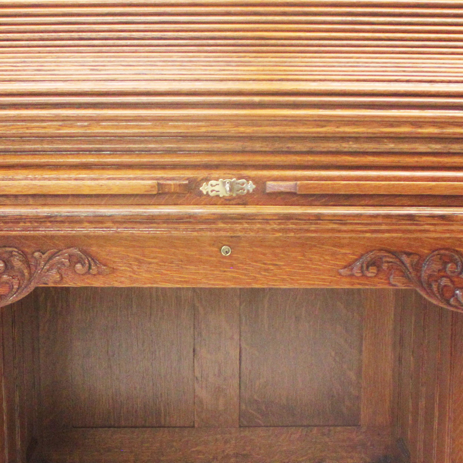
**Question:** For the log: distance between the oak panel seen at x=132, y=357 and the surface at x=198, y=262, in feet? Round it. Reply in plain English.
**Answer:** Roughly 2 feet.

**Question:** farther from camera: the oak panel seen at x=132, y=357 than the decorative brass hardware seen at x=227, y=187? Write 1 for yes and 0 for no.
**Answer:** 1

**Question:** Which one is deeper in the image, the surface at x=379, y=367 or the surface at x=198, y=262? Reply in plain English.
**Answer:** The surface at x=379, y=367 is further.

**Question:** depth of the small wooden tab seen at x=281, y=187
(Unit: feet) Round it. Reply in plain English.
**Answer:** About 5 feet.

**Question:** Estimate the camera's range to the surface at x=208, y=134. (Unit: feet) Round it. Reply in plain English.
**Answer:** 5 feet.

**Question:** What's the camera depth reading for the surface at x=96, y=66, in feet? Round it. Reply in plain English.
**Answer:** It's 5 feet away.

